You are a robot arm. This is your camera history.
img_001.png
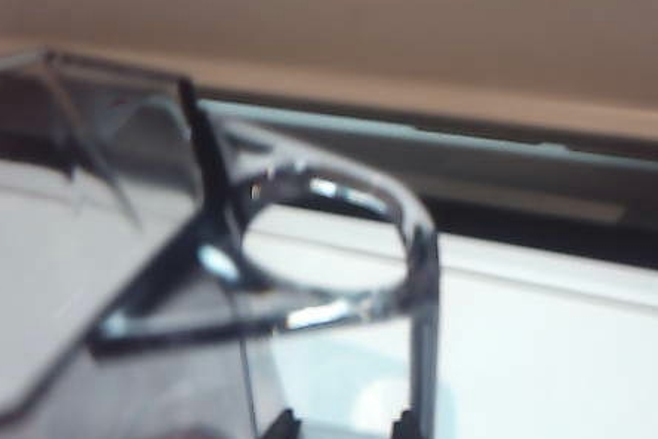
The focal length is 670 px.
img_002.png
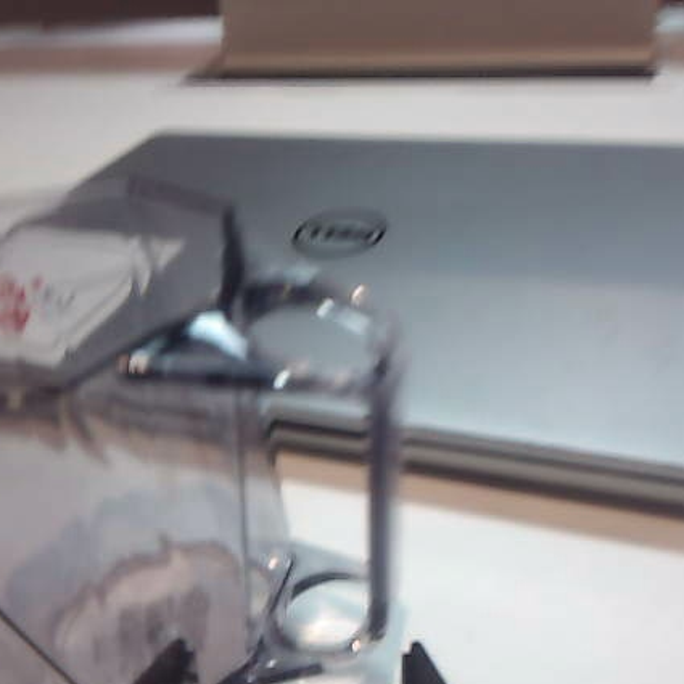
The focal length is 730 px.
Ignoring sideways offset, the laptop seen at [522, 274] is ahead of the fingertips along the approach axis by 0.19 meters.
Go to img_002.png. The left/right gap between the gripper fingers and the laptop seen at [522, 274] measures 0.06 meters right.
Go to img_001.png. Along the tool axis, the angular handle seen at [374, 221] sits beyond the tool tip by 0.12 meters.
